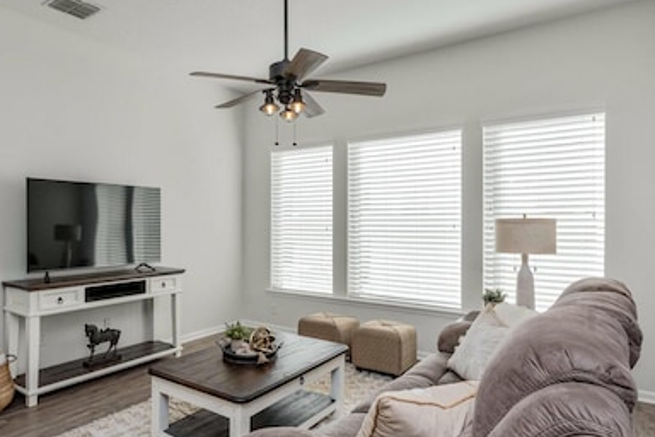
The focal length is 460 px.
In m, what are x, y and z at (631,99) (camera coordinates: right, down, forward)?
(2.24, -0.88, 3.77)

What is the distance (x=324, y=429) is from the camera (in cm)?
198

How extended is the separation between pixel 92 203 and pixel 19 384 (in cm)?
154

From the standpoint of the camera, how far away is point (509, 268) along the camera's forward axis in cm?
416

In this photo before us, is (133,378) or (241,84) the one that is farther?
(241,84)

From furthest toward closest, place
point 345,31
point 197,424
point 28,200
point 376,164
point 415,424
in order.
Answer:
point 376,164
point 345,31
point 28,200
point 197,424
point 415,424

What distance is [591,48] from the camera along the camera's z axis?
3.89 m

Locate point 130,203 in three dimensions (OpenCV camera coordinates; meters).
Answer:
(-1.88, -0.13, 4.20)

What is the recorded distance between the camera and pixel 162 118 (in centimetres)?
476

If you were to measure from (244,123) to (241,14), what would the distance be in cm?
228

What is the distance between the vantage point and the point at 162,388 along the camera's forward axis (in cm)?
252

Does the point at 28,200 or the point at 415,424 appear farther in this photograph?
the point at 28,200

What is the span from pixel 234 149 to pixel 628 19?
3965 mm

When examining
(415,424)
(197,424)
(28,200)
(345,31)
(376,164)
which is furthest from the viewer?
(376,164)

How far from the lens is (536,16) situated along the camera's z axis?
3940 millimetres

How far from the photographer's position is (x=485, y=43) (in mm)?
4313

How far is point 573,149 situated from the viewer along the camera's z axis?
395 centimetres

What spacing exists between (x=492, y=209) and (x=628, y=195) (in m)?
0.96

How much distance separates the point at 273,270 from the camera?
5.56 metres

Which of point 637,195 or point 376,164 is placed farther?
point 376,164

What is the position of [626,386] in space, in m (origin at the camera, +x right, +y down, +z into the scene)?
(0.69, 0.39, 1.15)

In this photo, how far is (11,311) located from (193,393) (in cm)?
201

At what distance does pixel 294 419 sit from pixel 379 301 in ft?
7.24
